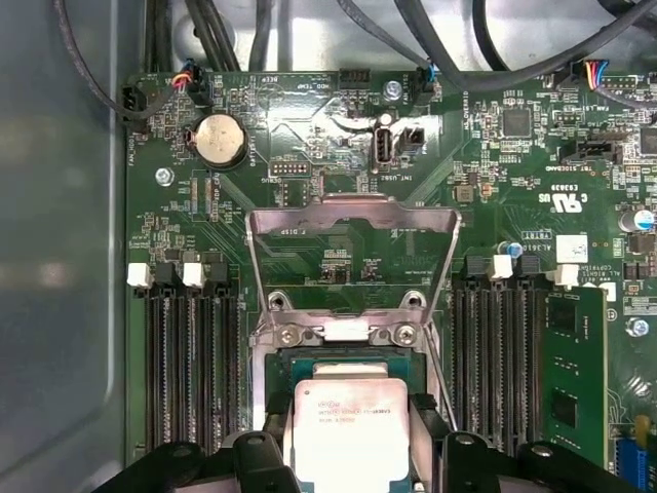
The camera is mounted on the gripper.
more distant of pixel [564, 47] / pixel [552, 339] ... pixel [564, 47]
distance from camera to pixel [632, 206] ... 0.17 m
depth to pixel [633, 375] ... 0.17 m
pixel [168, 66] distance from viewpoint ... 0.18 m
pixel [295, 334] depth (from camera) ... 0.16 m
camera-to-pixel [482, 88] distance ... 0.16 m
